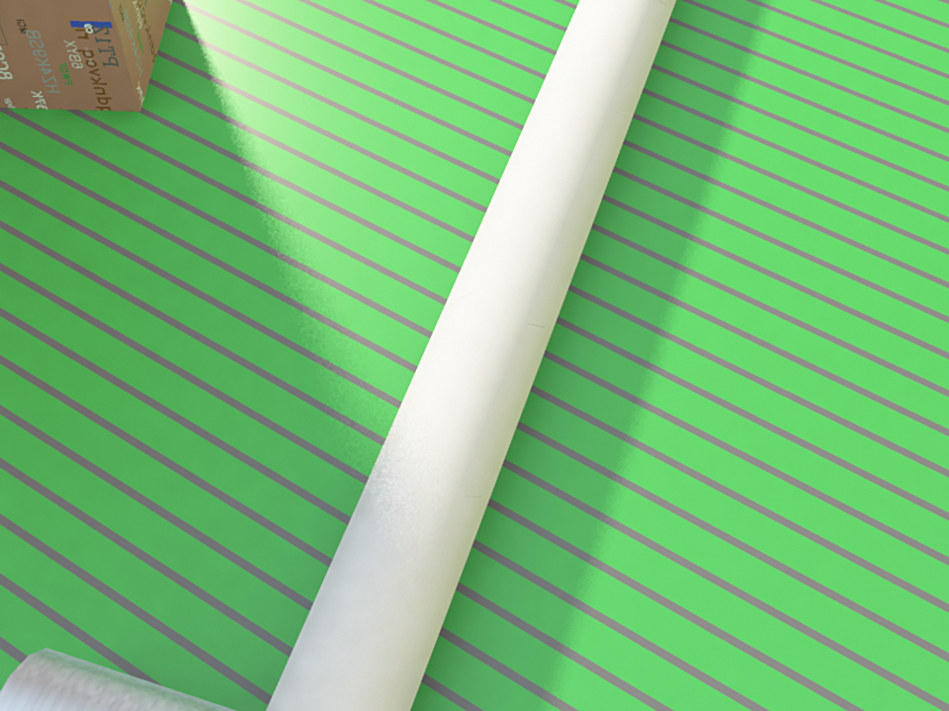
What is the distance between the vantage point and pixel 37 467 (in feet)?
0.948

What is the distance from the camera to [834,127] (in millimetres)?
351

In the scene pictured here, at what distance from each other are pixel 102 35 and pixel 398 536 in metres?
0.165

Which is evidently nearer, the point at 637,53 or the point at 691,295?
the point at 691,295

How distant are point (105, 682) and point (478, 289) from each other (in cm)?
11.2

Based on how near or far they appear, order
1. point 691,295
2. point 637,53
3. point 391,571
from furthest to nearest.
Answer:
point 637,53
point 691,295
point 391,571

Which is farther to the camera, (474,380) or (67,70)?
(67,70)

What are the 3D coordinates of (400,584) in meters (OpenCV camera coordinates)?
(-0.014, 0.043, 0.244)

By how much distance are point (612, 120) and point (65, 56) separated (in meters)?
0.143

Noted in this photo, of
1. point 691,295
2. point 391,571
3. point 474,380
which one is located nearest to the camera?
point 391,571

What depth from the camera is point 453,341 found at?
0.278 m

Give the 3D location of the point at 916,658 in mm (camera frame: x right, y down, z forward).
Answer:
(88, 60, 261)

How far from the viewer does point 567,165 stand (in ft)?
1.012

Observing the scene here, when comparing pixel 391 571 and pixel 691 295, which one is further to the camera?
pixel 691 295

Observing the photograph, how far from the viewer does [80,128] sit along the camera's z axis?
352 mm

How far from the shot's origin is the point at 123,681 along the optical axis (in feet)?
0.774

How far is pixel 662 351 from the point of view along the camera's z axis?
1.007ft

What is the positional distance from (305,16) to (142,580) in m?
0.182

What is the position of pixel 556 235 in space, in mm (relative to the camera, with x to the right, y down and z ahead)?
(19, -27, 297)

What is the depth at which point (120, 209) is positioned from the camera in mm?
335

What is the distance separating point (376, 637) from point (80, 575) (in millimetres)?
74

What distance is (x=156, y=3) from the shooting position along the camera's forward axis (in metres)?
0.367

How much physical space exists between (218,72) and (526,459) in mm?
152
